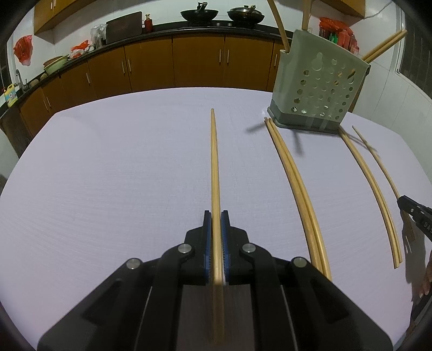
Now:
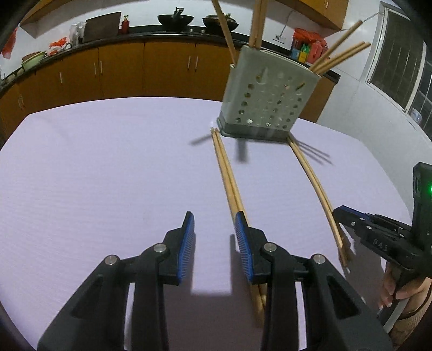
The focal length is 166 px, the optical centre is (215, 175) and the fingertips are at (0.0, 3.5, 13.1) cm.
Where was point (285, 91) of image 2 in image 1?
[338, 79]
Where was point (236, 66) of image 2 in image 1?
[289, 52]
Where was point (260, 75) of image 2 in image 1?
[315, 61]
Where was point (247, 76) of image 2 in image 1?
[302, 61]
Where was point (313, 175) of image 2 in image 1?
[368, 170]
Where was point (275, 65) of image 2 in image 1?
[328, 50]
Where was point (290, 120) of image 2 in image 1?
[342, 111]
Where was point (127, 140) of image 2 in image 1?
[168, 132]
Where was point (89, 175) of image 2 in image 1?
[124, 172]
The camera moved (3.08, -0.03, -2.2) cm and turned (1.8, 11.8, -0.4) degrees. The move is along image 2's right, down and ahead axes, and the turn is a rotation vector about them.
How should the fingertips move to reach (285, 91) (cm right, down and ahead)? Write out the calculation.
In image 1: (338, 79)
Lens distortion: too large to triangulate
Estimated depth: about 20.6 cm
Right of the camera: about 10.3 cm
Down from the camera: about -12.5 cm
From the fingertips = (right, down, depth) - fingertips = (10.3, -12.5, 20.6) - (0.0, 3.5, 13.1) = (10.3, -16.0, 7.5) cm
Between the fingers? no
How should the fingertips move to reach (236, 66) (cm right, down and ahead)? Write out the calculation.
In image 1: (289, 52)
Lens distortion: too large to triangulate
Estimated depth: about 18.9 cm
Right of the camera: about 2.9 cm
Down from the camera: about -14.8 cm
From the fingertips = (right, down, depth) - fingertips = (2.9, -14.8, 18.9) - (0.0, 3.5, 13.1) = (2.9, -18.3, 5.8) cm
Between the fingers? no
